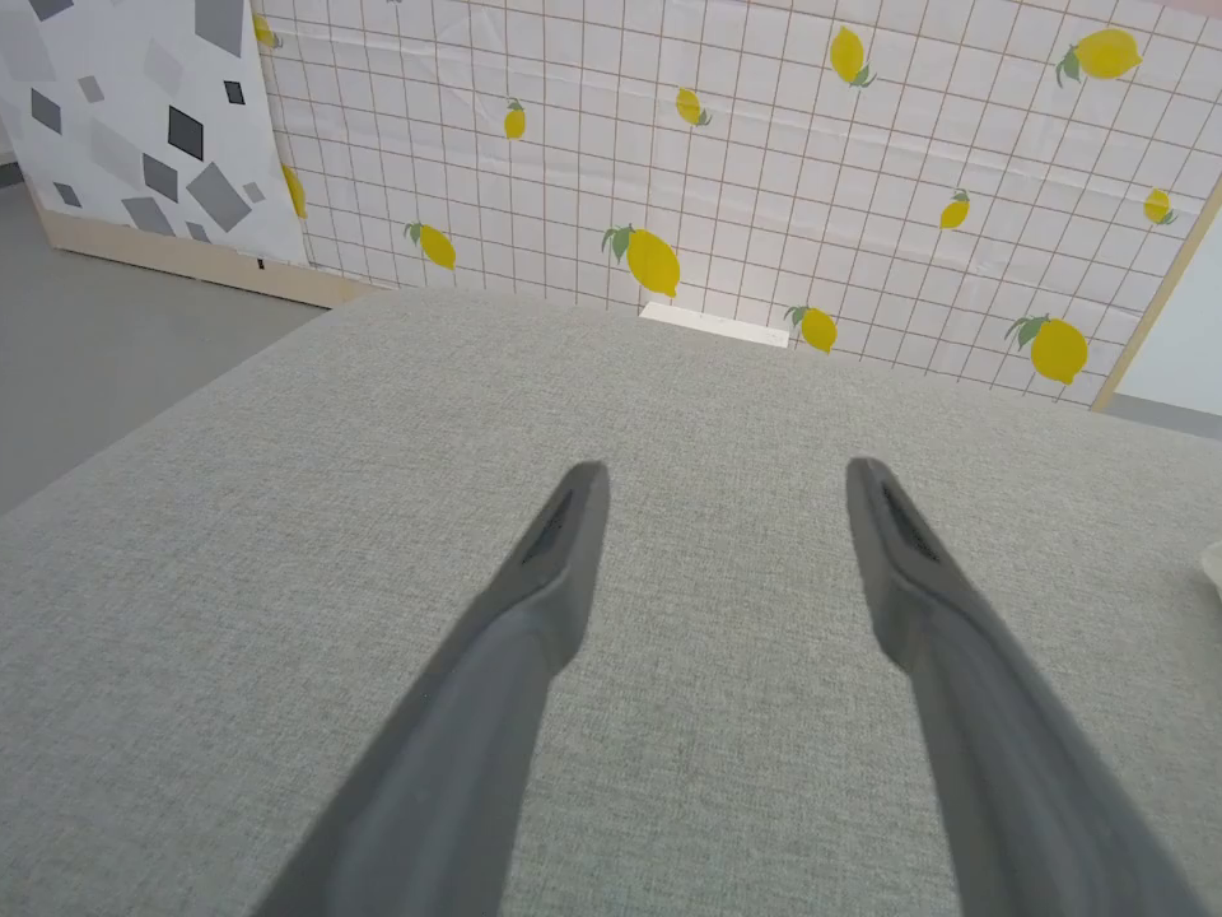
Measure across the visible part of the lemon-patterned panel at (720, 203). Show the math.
True size ≈ 126.8 cm
Endpoints: (308, 203), (1206, 203)
Apparent size = 1206 - 308 = 898 px
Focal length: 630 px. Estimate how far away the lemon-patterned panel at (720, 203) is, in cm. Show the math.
Distance from the camera = focal length × true size / apparent size = 630 × 126.8 / 898 = 89.0 cm
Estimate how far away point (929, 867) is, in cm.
16.8
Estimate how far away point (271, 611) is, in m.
0.210
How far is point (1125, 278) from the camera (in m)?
0.818
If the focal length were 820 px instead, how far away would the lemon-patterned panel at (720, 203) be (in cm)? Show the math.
Distance from the camera = focal length × true size / apparent size = 820 × 126.8 / 898 = 115.8 cm
